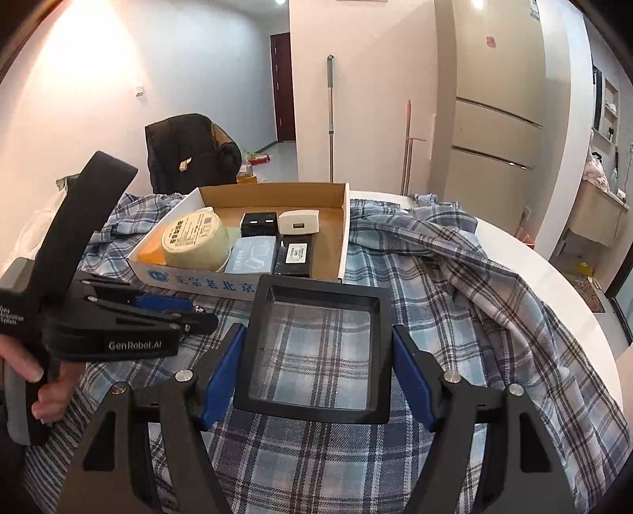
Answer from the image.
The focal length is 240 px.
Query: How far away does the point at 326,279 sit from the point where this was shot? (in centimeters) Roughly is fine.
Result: Its depth is about 24cm.
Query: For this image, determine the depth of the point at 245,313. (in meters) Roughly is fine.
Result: About 0.21m.
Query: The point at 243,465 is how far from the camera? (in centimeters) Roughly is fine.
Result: Its depth is about 11cm.
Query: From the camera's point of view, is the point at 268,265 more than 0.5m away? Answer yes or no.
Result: No.
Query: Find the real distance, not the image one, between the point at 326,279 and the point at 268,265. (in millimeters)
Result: It's about 58mm.
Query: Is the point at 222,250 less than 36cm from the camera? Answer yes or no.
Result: Yes.
